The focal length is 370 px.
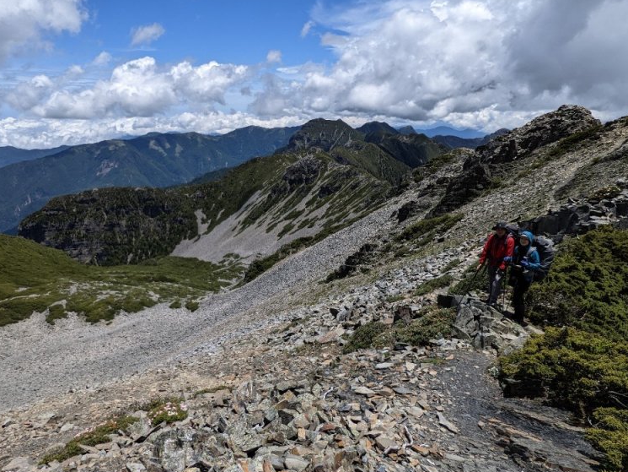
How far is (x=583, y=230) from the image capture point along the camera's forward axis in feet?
67.2

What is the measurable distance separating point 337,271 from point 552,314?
27.3 metres

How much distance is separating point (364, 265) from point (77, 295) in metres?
56.9

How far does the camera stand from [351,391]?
1127cm

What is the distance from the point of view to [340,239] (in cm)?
6462

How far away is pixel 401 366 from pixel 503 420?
343 cm

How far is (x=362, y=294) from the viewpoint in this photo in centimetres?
2613

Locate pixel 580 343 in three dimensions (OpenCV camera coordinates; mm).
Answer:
(7653, 3125, 11640)

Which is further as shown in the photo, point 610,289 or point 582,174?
point 582,174

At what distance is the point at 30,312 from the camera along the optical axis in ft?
186

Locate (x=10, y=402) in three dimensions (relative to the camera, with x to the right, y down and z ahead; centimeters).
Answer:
(-2830, 1550, 3141)

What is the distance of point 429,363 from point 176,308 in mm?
60040

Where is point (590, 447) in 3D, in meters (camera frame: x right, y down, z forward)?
(5.80, 4.50, 8.50)

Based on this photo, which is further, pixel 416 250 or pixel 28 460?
pixel 416 250

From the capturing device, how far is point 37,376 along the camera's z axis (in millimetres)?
37913

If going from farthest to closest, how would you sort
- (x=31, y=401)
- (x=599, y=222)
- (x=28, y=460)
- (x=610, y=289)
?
1. (x=31, y=401)
2. (x=599, y=222)
3. (x=610, y=289)
4. (x=28, y=460)

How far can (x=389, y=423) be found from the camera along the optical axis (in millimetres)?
9232

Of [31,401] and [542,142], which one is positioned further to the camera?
[542,142]

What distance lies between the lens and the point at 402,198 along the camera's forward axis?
77844mm

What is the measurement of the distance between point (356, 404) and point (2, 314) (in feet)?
226

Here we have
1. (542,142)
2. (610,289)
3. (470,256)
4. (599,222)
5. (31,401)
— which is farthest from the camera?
(542,142)

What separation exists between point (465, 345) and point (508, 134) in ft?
187

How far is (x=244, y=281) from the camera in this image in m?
75.8
